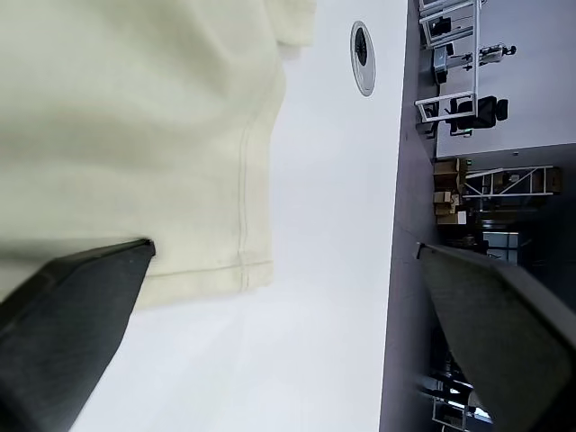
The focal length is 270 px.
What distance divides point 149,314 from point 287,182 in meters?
0.108

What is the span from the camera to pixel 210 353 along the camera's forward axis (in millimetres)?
129

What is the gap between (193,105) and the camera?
0.365ft

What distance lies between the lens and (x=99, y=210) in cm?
9.0

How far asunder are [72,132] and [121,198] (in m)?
0.023

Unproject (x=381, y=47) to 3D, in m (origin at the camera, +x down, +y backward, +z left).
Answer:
(-0.204, -0.303, -0.104)

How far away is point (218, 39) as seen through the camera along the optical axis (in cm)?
11.3

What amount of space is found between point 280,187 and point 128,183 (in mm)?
89

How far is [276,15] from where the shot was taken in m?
0.154

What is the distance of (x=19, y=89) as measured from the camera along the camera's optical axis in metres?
0.074

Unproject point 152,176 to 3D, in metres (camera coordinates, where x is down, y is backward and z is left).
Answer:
(-0.020, -0.103, 0.051)

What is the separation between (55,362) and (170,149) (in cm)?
7.7

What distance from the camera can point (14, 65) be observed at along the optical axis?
0.073 m

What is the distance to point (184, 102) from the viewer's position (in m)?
0.108

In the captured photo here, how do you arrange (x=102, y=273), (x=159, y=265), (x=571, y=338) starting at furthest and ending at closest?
(x=159, y=265)
(x=102, y=273)
(x=571, y=338)

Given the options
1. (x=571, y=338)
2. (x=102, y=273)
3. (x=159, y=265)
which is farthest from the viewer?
(x=159, y=265)

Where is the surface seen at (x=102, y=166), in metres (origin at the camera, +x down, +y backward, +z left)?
(-0.021, -0.090, 0.061)

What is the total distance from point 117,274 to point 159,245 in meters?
0.032

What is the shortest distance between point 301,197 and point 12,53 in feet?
0.474

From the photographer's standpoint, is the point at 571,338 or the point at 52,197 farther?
the point at 52,197

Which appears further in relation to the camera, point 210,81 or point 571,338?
point 210,81

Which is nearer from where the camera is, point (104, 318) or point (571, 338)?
point (571, 338)

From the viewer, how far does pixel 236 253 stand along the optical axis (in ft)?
0.447
